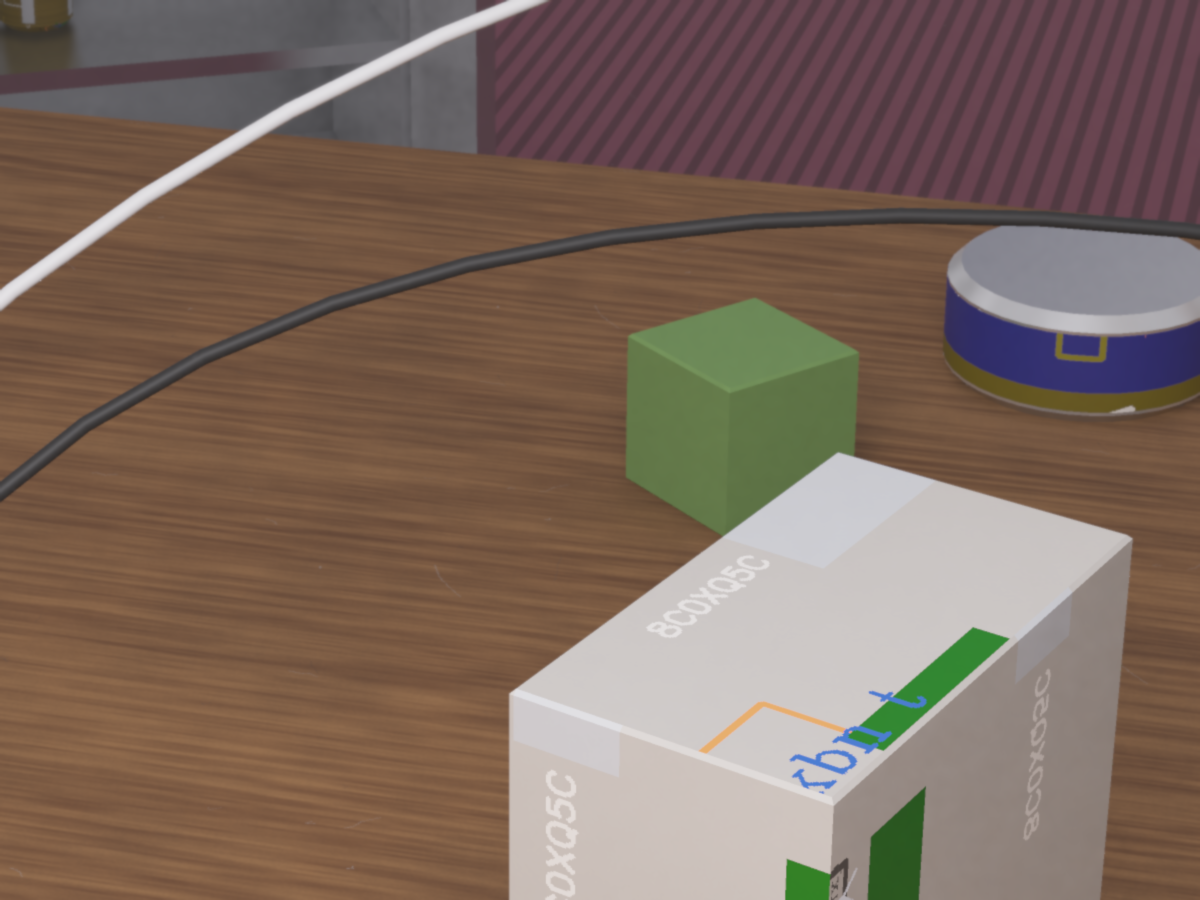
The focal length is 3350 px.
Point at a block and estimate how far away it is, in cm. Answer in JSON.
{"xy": [735, 409], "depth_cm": 91.8}
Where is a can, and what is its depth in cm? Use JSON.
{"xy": [1075, 322], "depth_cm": 99.1}
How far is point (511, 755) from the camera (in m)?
0.526
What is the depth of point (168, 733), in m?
0.838
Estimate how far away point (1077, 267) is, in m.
1.023
